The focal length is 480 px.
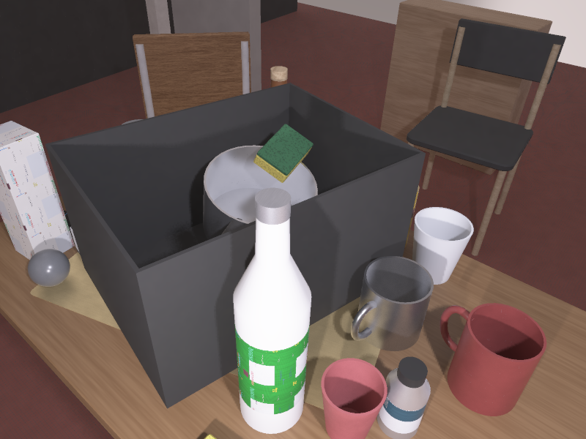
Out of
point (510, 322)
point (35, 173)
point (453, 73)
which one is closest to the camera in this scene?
point (510, 322)

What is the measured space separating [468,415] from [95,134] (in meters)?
0.60

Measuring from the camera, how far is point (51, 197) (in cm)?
72.6

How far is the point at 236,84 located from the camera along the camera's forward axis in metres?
1.87

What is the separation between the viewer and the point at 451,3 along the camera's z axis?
2.55 meters

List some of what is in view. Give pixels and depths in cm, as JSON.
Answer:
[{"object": "cup", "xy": [351, 395], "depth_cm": 55.8}, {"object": "box", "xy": [29, 194], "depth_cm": 69.3}, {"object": "bottle", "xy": [404, 399], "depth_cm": 50.1}]

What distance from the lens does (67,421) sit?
1.43m

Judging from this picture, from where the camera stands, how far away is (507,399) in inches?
21.66

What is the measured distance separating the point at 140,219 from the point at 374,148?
0.39 metres

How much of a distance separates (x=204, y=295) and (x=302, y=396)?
165 mm

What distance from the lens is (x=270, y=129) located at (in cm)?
83.9

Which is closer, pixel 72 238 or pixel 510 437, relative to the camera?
pixel 510 437

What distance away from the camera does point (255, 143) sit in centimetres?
83.4

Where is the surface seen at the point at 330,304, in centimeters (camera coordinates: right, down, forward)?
(5.4, 12.1, 67.8)

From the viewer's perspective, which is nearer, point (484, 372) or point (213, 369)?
point (484, 372)

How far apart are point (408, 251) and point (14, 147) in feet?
2.03

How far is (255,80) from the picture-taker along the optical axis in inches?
100.73

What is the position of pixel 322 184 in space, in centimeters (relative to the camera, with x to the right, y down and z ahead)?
(5.2, -6.3, 83.9)
